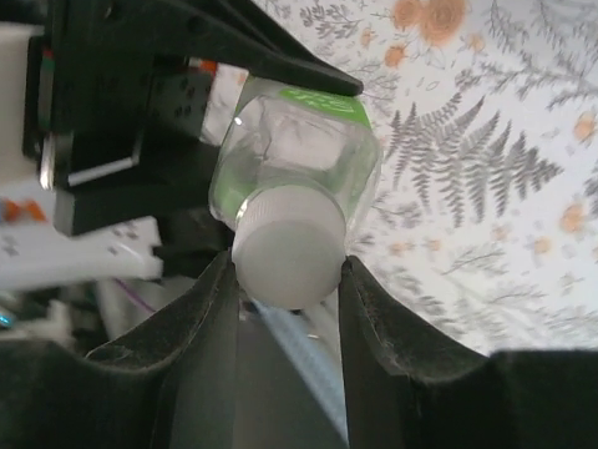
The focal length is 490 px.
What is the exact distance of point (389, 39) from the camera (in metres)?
0.439

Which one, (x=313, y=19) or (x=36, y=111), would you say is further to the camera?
(x=313, y=19)

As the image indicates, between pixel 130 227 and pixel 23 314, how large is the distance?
111.0 centimetres

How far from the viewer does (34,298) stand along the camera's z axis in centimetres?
142.7

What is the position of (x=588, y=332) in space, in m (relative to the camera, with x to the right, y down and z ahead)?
(0.181, 0.067, 0.308)

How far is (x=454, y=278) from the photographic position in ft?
1.270

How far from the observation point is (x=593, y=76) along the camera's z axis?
301 millimetres

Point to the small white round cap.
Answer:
[289,255]

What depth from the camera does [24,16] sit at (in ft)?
0.672

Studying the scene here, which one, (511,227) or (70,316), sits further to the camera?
(70,316)

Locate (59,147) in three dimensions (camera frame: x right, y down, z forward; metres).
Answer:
(-0.095, -0.030, 0.191)

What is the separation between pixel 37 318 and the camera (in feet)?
4.526

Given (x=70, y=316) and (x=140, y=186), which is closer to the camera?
(x=140, y=186)

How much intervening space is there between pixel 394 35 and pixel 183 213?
10.75 inches

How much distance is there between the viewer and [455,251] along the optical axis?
1.265 feet

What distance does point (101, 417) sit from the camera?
3.2 centimetres

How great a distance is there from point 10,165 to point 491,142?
309 millimetres

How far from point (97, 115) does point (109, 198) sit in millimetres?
34
